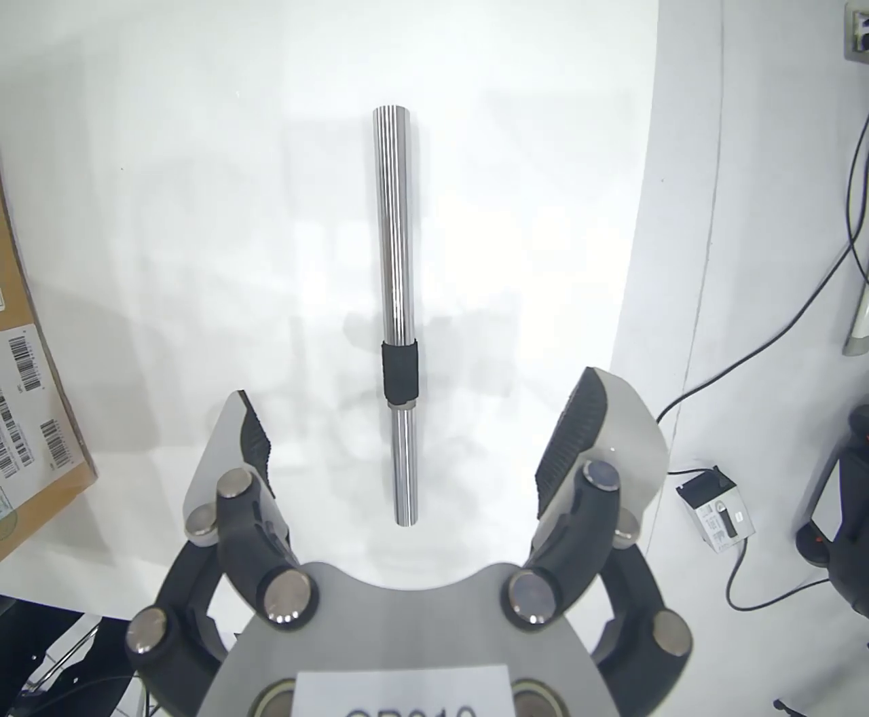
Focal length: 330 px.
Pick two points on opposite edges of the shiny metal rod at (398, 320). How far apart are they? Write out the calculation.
True size ≈ 23.3 cm
Edge pixels: (391, 106), (406, 526)
Apparent size = √((406 - 391)² + (526 - 106)²) = 420 px
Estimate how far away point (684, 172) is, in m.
0.70
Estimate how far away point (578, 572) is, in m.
0.06
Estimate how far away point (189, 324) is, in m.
0.19
